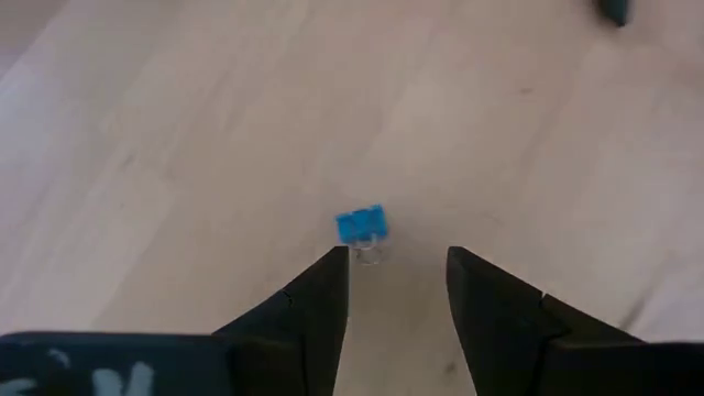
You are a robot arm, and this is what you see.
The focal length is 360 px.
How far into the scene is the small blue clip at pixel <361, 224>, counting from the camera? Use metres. Around 0.111 metres.
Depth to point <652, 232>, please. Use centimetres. It's roughly 11.5 centimetres from the lens.
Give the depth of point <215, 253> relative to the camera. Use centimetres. Approximately 11.9 centimetres.
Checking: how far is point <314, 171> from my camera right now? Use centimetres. It's roughly 12.4 centimetres from the lens.
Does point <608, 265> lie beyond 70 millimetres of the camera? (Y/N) Y
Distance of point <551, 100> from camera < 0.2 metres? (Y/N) Y
